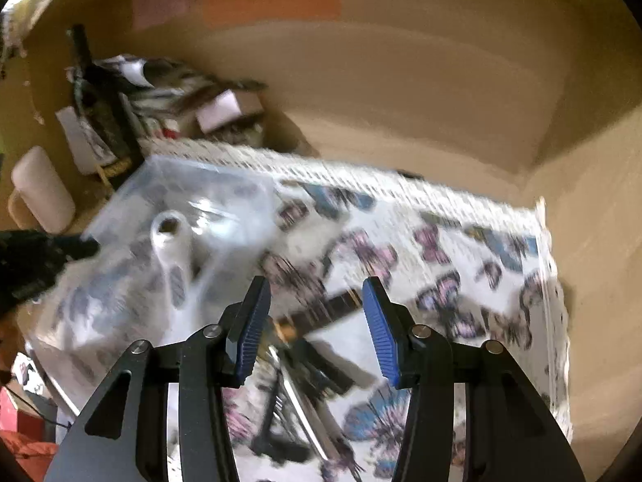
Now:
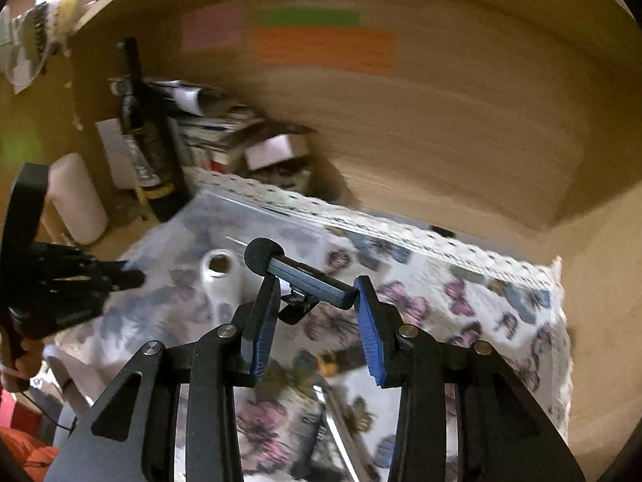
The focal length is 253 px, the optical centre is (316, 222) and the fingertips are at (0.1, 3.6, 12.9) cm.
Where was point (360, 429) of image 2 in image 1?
[324, 396]
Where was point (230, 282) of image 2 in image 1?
[180, 245]
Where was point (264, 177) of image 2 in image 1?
[217, 138]
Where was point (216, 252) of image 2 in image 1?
[165, 215]
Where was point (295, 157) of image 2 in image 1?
[246, 114]
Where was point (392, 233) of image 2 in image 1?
[353, 181]
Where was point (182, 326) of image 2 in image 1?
[141, 296]
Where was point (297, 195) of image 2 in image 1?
[251, 152]
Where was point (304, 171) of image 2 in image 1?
[257, 127]
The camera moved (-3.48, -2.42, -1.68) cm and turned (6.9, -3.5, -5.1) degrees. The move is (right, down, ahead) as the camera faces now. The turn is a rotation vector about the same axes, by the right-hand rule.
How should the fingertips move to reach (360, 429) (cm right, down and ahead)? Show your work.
In image 1: (324, 396)
Lens distortion: too large to triangulate
Depth by eye ≈ 16.3 cm
Right of the camera ≈ 3.9 cm
Down from the camera ≈ 18.1 cm
From the fingertips = (right, down, depth) − fingertips = (3.9, 18.1, 16.3) − (0.1, 3.6, 12.9) = (3.8, 14.5, 3.4) cm
Between the fingers? no
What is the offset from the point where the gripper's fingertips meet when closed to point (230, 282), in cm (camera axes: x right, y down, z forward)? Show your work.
In image 1: (180, 245)
Lens distortion: too large to triangulate
Depth by eye ≈ 23.7 cm
Right of the camera ≈ -8.5 cm
Down from the camera ≈ 6.0 cm
From the fingertips = (right, down, depth) − fingertips = (-8.5, 6.0, 23.7) − (0.1, 3.6, 12.9) = (-8.6, 2.4, 10.8) cm
Between the fingers? no
